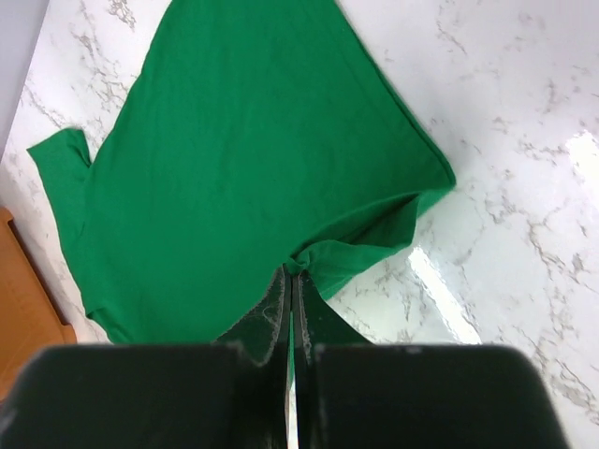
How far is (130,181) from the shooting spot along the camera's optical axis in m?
0.453

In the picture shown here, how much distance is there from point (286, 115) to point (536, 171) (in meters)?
0.188

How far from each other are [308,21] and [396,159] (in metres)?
0.125

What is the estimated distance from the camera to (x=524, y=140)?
0.732ft

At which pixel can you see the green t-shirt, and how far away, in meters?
[252, 159], 0.341 meters

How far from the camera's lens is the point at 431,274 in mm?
279

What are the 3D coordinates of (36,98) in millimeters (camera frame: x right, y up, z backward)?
(-386, 187, -535)

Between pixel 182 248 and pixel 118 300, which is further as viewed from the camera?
pixel 118 300

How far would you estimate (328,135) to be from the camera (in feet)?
0.958

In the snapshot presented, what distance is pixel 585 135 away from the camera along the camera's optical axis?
206 millimetres

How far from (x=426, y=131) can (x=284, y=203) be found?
13.8 centimetres

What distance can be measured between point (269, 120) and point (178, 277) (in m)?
0.241

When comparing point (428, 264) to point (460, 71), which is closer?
point (460, 71)

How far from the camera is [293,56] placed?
29.0 centimetres

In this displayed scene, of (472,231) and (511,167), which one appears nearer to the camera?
(511,167)

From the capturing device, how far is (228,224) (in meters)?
0.381

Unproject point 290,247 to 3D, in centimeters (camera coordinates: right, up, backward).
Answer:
(-0.7, -2.1, -34.4)

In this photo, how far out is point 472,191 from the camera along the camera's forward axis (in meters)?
0.247
